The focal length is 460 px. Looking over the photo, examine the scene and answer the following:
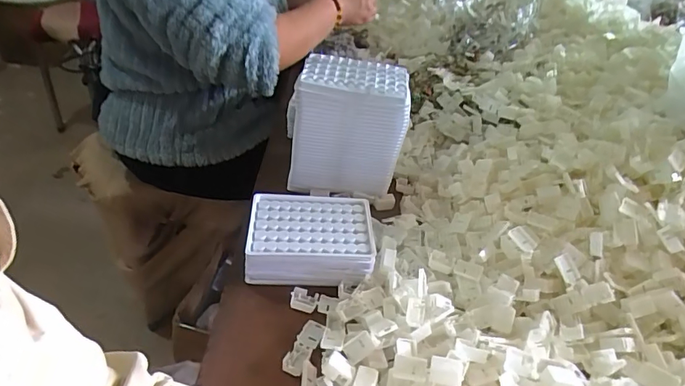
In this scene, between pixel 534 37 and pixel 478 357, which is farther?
pixel 534 37

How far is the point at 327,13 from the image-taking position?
30.33 inches

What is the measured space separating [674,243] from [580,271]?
0.291 feet

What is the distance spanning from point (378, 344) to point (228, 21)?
0.531 metres

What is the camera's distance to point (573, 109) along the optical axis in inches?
26.21

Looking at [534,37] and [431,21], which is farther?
[431,21]

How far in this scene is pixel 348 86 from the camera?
1.739 ft

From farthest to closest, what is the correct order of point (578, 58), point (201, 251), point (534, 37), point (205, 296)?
1. point (201, 251)
2. point (205, 296)
3. point (534, 37)
4. point (578, 58)

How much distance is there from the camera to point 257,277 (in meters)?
0.482

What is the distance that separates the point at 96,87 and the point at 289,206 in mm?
662

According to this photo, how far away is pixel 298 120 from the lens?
21.70 inches

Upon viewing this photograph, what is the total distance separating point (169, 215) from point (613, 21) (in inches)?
41.02

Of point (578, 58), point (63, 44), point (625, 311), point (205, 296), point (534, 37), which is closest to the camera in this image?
point (625, 311)

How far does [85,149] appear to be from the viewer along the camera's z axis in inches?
41.91

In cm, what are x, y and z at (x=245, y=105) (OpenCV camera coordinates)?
(-18.8, -16.9, 90.0)

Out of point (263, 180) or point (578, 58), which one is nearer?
point (263, 180)

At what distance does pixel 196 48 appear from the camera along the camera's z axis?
71.9 centimetres

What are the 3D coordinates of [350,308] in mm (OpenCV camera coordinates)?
(8, 113, 455)

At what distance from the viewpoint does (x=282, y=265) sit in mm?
466

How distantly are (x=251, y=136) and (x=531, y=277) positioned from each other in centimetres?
58.0

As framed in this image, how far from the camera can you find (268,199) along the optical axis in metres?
0.526

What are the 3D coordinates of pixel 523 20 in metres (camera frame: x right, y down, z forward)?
(0.328, -0.313, 0.840)

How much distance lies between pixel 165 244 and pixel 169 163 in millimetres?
323
